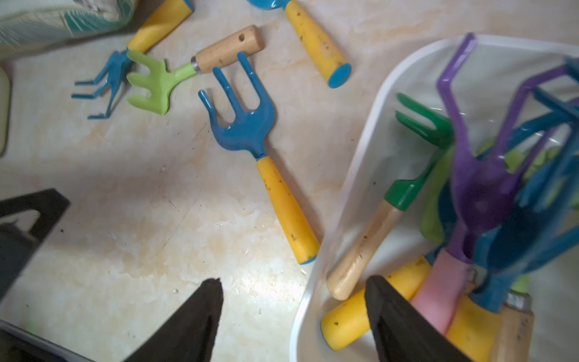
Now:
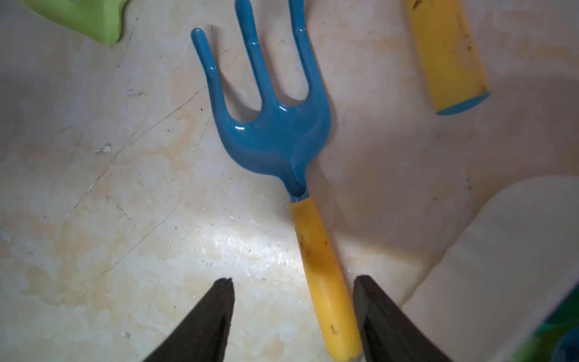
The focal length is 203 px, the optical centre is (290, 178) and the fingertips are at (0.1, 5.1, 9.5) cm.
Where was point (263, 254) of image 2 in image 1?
[252, 209]
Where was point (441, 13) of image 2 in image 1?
[311, 38]
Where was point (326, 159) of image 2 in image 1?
[278, 137]
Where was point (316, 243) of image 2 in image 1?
[273, 182]
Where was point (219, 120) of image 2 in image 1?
[215, 131]
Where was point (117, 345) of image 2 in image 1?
[171, 300]
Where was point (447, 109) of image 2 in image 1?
[331, 82]
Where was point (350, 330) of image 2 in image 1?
[306, 235]
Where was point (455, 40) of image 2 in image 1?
[320, 47]
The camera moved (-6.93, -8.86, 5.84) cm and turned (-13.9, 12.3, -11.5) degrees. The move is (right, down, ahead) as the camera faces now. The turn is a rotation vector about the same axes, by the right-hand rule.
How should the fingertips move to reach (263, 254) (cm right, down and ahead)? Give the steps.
In image 1: (252, 209)
Lens distortion: small
Corrected for the turn = (252, 209) rotated by (13.9, -12.3, 11.5) degrees = (204, 147)
Shift in y = 147 - 254 = -107 px
Pixels from centre = 147 - 178 = -31 px
Depth = (focal length * move down - pixels from centre * move ahead) / shift = (203 * (-8.86) - (-31) * 5.84) / (-107) = (-1798.58 - (-181.04)) / (-107) = -1617.54 / (-107) = 15.1 cm
Right of the camera ≈ -2.0 cm
Down from the camera ≈ 5.3 cm
From the fingertips = (right, down, depth) - fingertips = (-2.0, 5.3, 15.1) - (0.1, 5.1, 9.5) = (-2.1, 0.2, 5.6) cm
Between the fingers? no
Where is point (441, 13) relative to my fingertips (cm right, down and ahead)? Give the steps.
In image 1: (311, 38)
Lens distortion: small
Corrected for the turn = (311, 38) rotated by (13.9, -12.3, 11.5) degrees = (306, -43)
Shift in x = 306 - 441 = -135 px
Pixels from centre = 306 - 290 = 16 px
Depth = (focal length * move right - pixels from centre * move ahead) / shift = (203 * (-6.93) - 16 * 5.84) / (-135) = (-1406.79 - 93.44) / (-135) = -1500.23 / (-135) = 11.1 cm
Right of the camera ≈ 8.3 cm
Down from the camera ≈ -8.4 cm
From the fingertips = (right, down, depth) - fingertips = (8.3, -8.4, 11.1) - (0.1, 5.1, 9.5) = (8.2, -13.5, 1.6) cm
Between the fingers? no
